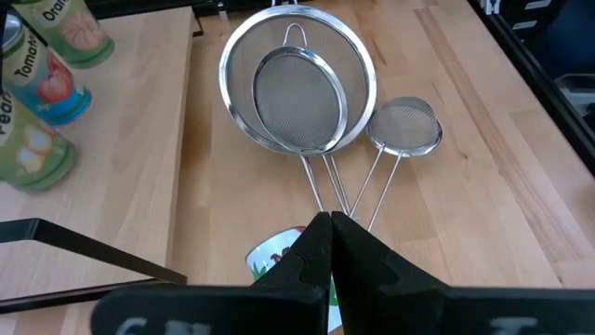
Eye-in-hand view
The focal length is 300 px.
### Is the spot at (339,101) located more distant from the camera compared to the spot at (33,224)?
A. No
B. Yes
B

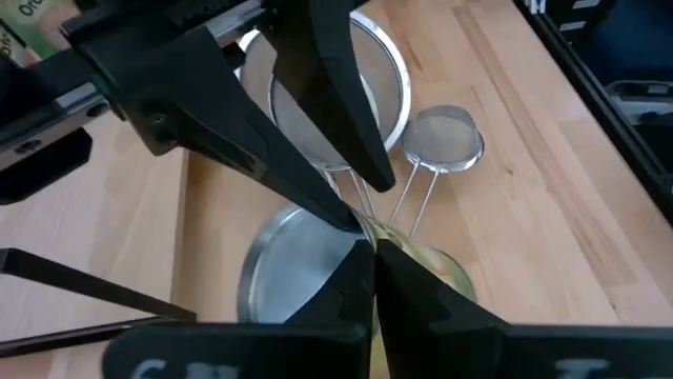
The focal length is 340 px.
### Is the spot at (4,128) located more distant from the camera compared to the spot at (617,287)?
A. No
B. Yes
A

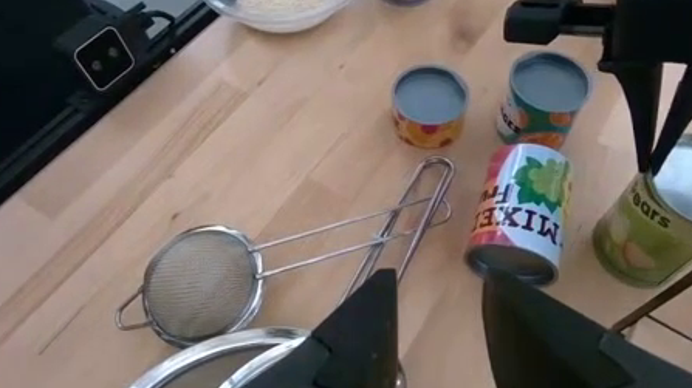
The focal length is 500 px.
### Is the spot at (10,56) located more distant from the camera compared to the spot at (200,183)?
A. No
B. Yes
B

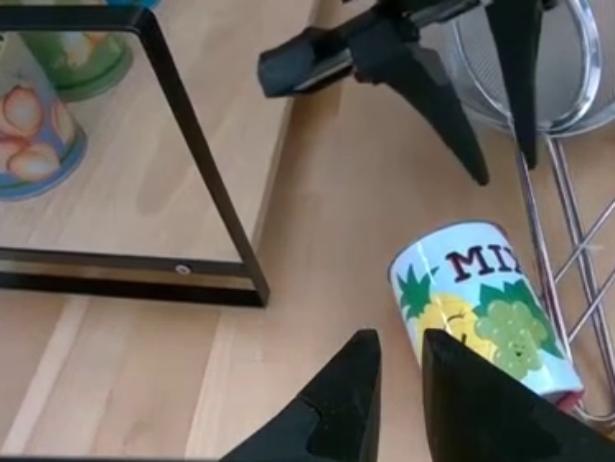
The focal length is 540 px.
### Is the spot at (589,180) located more distant from the camera compared to the spot at (297,142)?
A. No
B. Yes
A

